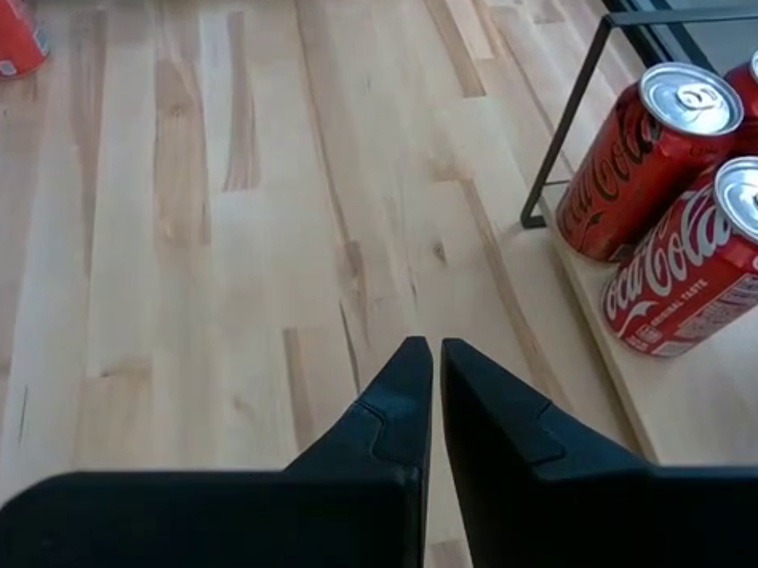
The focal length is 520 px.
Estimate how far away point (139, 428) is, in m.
0.327
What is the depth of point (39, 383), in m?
0.335
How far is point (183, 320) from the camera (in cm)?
36.5
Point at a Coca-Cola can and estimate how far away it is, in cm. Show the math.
Position in the image: (731, 245)
Edges: (676, 201), (748, 309)
Span in pixels = sqrt((748 - 676)^2 + (309 - 201)^2) = 130 px
Actual span: about 6.4 cm
Depth = focal length * actual span / span in pixels = 520 * 6.4 / 130 = 25.6 cm
